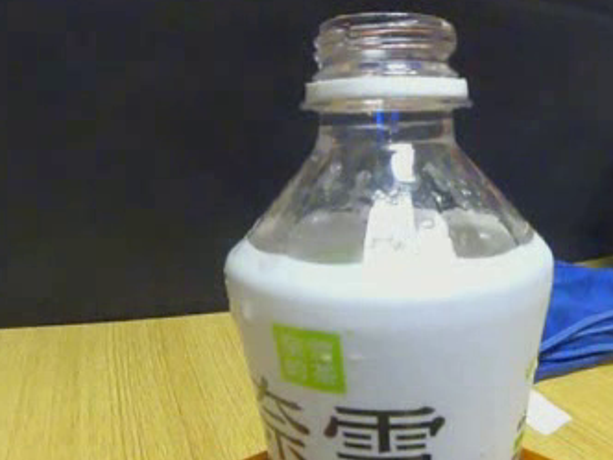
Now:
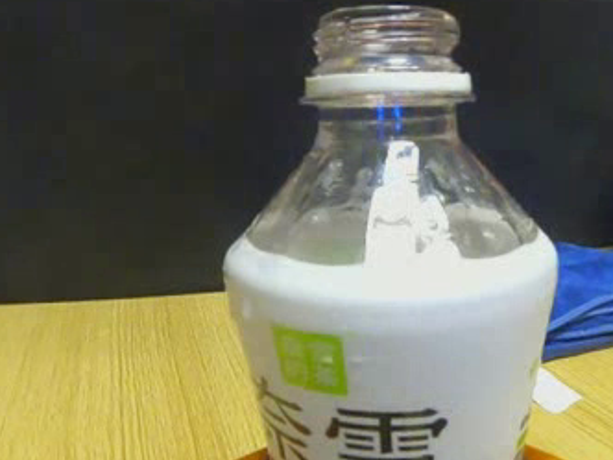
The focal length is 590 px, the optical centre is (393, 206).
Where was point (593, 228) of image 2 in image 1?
[581, 242]
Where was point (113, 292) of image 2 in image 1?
[107, 315]
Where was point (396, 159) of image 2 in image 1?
moved
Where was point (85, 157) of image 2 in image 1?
[77, 183]
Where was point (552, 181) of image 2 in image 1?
[543, 197]
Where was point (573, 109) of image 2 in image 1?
[560, 128]
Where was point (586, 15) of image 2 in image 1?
[574, 34]
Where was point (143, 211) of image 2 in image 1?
[135, 236]
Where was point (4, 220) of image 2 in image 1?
out of view
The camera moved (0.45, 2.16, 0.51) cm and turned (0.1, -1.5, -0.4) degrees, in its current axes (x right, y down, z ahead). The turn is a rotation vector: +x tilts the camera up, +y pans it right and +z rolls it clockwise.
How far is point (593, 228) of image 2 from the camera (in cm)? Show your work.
In image 1: (581, 242)
Lens distortion: too large to triangulate
Depth ≈ 60.4 cm
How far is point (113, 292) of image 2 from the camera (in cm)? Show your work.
In image 1: (107, 315)
Lens distortion: too large to triangulate
Depth ≈ 46.4 cm
